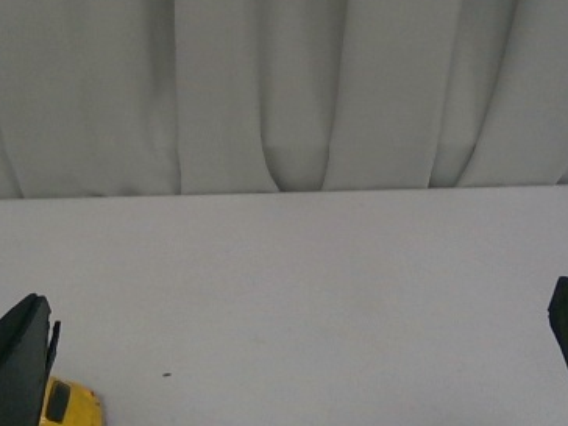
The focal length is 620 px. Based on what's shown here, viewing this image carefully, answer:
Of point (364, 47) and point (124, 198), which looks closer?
point (364, 47)

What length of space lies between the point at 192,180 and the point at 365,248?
153 millimetres

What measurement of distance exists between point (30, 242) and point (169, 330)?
6.15 inches

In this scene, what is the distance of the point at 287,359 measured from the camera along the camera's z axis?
0.413 m

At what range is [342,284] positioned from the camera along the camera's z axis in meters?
0.472

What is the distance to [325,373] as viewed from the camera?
15.96 inches

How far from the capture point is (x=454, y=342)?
16.94 inches

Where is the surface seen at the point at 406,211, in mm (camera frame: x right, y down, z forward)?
(103, -2, 544)

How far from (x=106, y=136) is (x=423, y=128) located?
25.1 centimetres

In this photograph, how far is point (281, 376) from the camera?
40.1cm

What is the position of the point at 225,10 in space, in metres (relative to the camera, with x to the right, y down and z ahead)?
(-0.039, -0.136, 0.405)

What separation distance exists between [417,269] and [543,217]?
0.135m

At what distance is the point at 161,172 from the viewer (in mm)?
524

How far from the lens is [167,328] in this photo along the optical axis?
430 mm

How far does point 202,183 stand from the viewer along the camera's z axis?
529mm

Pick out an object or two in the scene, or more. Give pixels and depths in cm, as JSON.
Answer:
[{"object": "yellow beetle toy", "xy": [69, 422], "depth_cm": 32.8}]

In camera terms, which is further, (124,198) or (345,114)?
(124,198)

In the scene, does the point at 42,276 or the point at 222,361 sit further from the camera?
the point at 42,276
